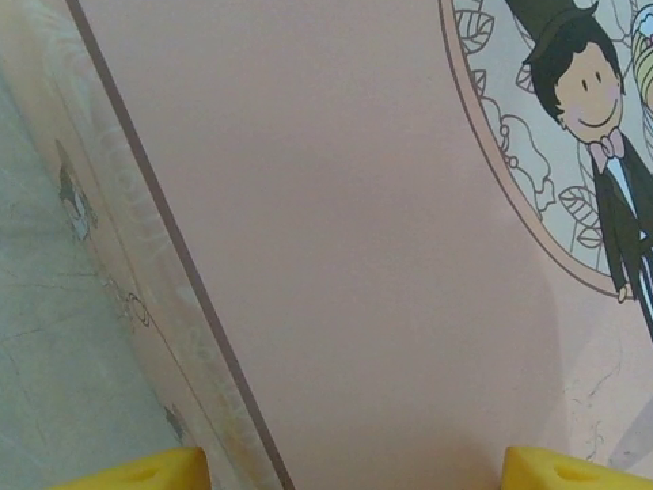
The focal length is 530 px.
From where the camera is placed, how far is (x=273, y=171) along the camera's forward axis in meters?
0.078

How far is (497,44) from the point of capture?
0.340 ft

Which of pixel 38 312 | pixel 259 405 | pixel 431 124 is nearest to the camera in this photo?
pixel 259 405

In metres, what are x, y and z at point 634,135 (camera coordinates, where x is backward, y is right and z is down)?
(-0.124, 0.073, -0.026)

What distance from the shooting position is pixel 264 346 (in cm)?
7.4

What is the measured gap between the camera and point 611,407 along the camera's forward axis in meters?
0.108

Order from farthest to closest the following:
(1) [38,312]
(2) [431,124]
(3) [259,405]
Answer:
(1) [38,312]
(2) [431,124]
(3) [259,405]

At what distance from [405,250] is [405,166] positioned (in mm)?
14

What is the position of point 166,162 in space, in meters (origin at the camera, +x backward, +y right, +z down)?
(-0.071, -0.021, -0.011)

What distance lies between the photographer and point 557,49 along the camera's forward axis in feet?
0.369

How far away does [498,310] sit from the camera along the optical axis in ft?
0.315

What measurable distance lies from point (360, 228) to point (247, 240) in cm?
1.9

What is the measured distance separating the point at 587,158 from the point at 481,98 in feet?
0.105

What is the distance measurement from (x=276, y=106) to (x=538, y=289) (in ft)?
0.199

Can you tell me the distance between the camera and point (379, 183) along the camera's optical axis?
0.087m

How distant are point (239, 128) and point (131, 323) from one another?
7.4 centimetres

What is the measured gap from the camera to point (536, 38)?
0.110m

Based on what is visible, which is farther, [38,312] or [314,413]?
[38,312]

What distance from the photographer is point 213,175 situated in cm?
7.4

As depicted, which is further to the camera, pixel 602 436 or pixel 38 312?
pixel 38 312

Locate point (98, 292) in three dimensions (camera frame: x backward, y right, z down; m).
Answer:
(-0.144, -0.061, 0.013)

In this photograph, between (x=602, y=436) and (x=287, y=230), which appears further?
(x=602, y=436)
